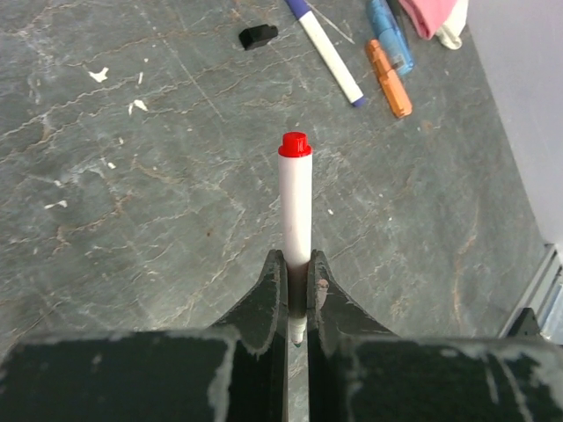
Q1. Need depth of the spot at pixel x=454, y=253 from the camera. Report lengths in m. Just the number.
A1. 0.417

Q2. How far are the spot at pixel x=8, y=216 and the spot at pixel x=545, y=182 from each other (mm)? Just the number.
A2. 722

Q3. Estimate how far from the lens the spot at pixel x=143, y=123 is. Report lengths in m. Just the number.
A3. 0.226

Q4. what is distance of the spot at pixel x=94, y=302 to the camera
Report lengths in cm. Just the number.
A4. 19.1

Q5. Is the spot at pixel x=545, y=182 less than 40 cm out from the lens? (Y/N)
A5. N

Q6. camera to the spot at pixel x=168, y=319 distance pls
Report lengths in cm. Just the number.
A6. 21.1

